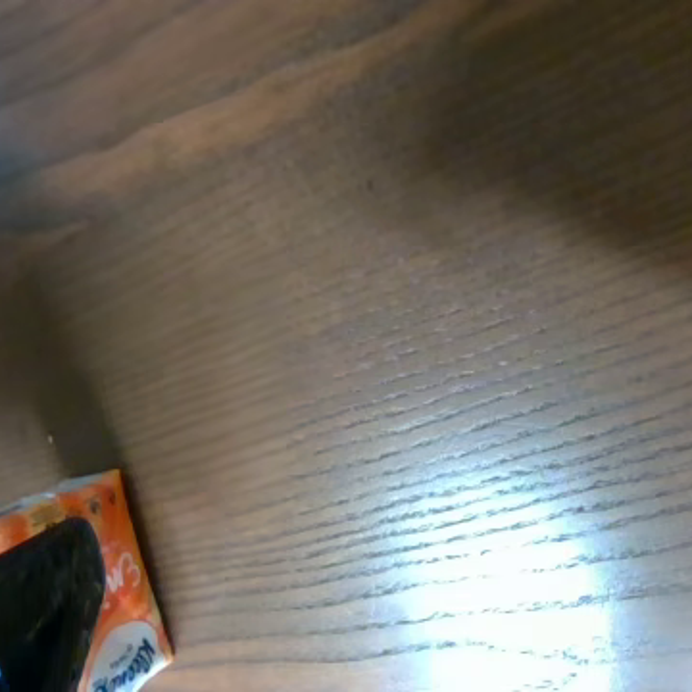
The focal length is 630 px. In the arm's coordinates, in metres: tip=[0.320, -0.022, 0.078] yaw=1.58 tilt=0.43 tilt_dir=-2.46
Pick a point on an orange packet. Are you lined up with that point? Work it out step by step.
Orange packet: pixel (129, 650)
Where the gripper would land: (490, 433)
Error right in the picture ≈ -0.118 m
Error up in the picture ≈ -0.080 m
Picture right, in the arm's axes = (cos(yaw), sin(yaw)) = (cos(1.58), sin(1.58)) = (-0.009, 1.000)
Picture up, in the arm's axes = (-sin(yaw), cos(yaw)) = (-1.000, -0.009)
Move = error right × picture right + error up × picture up = -0.118 × (-0.009, 1.000) + (-0.080) × (-1.000, -0.009) = (0.081, -0.117) m
Target = tip + move = (0.320, -0.022) + (0.081, -0.117) = (0.401, -0.139) m
Length of the move = √(0.081² + (-0.117)²) = 0.142 m
Lined up (within 0.02 m)? 0.142 ≥ 0.02, so no
